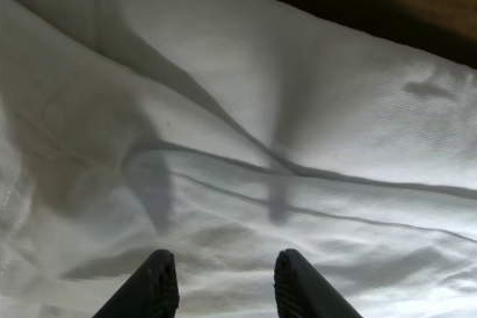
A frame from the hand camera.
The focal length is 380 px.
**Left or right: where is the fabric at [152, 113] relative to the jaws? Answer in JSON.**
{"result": "left"}

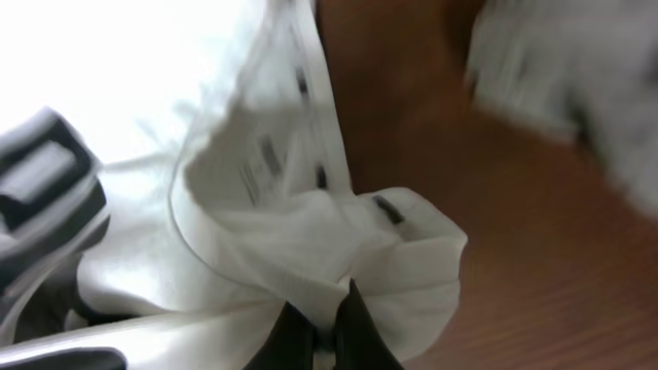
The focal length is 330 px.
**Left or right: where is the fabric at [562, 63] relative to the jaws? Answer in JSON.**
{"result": "right"}

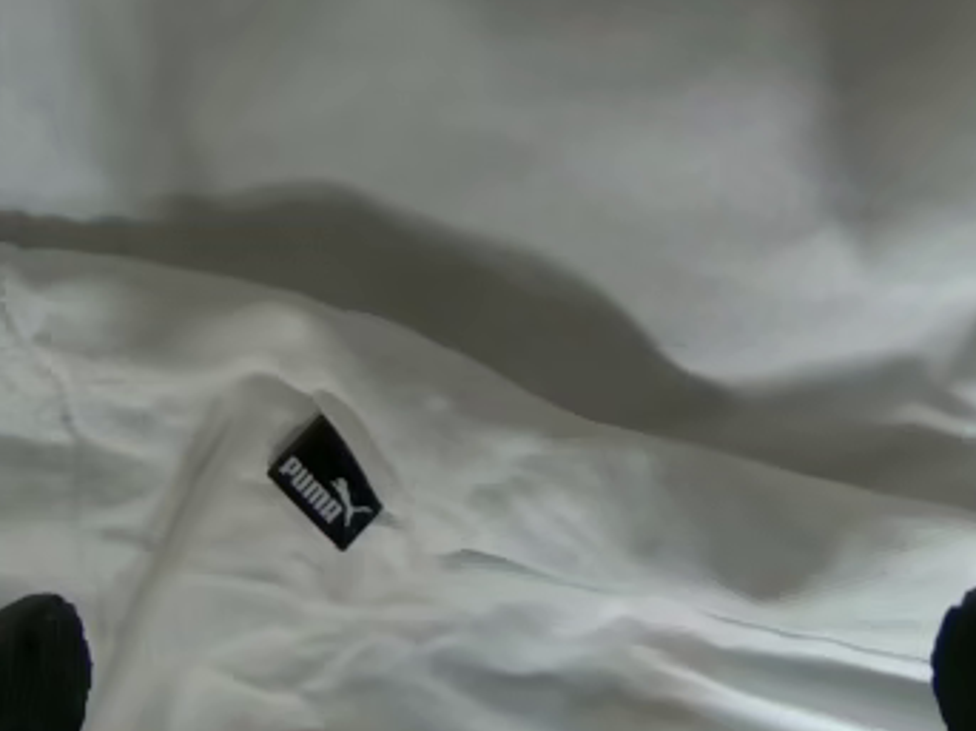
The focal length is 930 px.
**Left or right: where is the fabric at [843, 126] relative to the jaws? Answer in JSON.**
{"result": "right"}

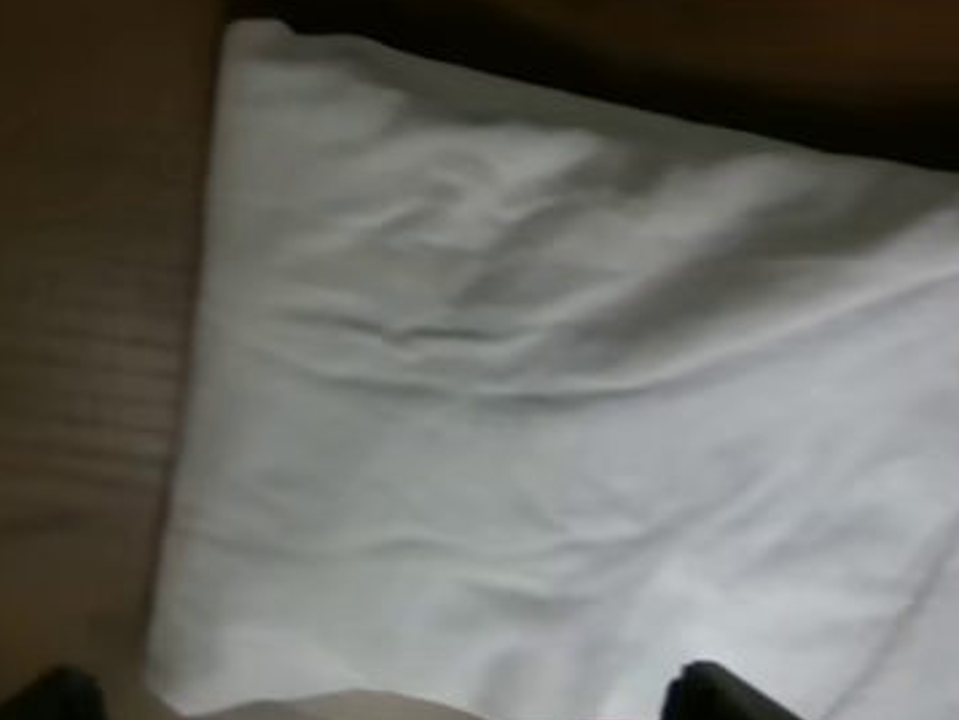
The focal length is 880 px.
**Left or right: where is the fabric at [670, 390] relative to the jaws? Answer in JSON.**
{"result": "right"}

